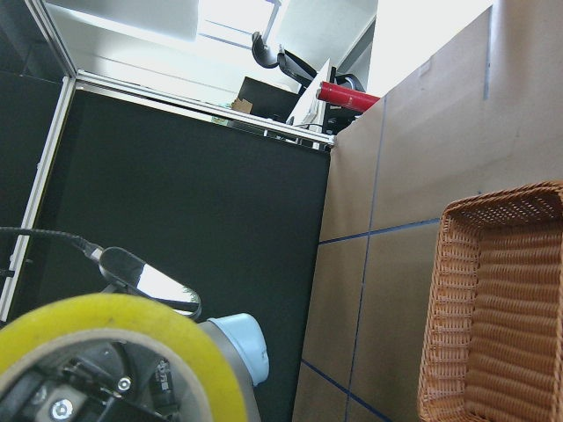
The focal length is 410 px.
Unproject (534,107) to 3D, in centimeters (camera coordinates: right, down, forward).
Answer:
(37.8, -15.3, 60.9)

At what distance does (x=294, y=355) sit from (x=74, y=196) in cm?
88.3

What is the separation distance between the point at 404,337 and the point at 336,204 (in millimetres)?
612

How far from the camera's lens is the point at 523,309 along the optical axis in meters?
0.542

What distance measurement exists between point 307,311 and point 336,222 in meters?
0.337

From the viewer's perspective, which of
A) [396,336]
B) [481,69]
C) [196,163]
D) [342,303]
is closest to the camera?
[481,69]

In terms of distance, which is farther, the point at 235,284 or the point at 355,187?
the point at 235,284

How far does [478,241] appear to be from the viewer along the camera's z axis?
64.7 centimetres

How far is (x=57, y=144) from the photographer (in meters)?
1.281

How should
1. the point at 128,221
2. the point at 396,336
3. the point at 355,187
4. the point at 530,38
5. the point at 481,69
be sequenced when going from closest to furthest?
the point at 530,38 → the point at 481,69 → the point at 396,336 → the point at 355,187 → the point at 128,221

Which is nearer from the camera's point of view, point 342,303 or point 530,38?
point 530,38

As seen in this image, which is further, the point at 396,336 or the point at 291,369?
the point at 291,369

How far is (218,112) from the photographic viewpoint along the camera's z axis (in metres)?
1.418

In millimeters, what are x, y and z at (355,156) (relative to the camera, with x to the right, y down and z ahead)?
(231, -169, 1281)

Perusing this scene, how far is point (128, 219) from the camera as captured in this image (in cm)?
131.2

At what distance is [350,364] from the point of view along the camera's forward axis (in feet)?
3.358

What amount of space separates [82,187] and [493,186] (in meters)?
1.163

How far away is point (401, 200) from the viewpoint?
94.4 centimetres

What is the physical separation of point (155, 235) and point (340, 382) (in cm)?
72.6

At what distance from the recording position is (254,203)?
1432 mm

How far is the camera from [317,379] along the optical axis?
3.976 feet

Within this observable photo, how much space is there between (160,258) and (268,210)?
398 millimetres

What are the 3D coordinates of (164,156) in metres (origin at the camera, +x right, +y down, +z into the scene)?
(-0.401, -0.179, 1.375)
